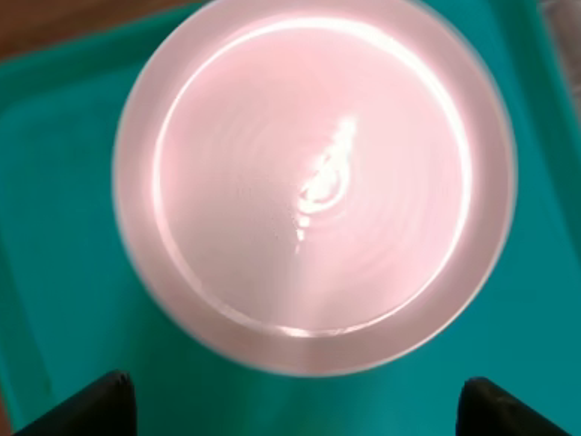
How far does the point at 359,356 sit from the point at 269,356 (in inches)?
1.65

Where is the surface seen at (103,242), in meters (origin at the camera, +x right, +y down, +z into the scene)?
(-0.093, 0.012, 0.243)

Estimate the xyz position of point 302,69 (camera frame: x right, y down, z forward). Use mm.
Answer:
(6, -75, 245)

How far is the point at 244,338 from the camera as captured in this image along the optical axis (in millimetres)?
226

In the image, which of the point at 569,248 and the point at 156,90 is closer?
the point at 156,90

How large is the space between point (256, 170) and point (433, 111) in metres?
0.095

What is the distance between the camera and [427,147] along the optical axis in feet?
0.806

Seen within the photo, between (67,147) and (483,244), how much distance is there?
8.27 inches

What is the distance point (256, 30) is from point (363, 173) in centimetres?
8.8

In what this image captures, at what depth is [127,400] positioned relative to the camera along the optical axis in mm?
92

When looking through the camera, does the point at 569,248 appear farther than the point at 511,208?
Yes

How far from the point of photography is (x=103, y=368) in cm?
24.1

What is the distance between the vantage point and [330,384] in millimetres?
244

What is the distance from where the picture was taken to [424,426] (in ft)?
0.802

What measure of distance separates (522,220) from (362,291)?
3.66 inches

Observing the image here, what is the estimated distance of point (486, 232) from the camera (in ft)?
0.769

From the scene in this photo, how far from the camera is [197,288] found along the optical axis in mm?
230

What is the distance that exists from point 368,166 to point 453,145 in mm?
45

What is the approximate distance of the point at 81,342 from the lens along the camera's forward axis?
0.241 metres

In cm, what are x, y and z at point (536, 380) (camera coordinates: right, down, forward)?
(12.8, 8.4, 24.8)
